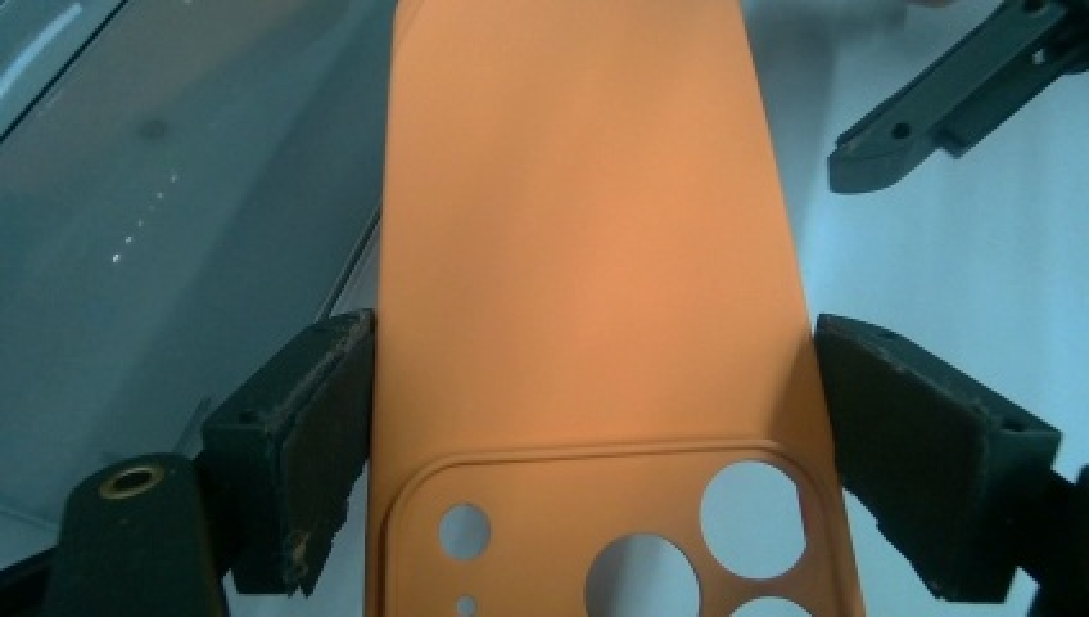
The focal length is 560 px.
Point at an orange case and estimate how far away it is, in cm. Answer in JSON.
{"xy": [599, 361], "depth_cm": 8.3}
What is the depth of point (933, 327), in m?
0.17
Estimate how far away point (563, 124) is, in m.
0.10
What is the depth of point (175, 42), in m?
0.20
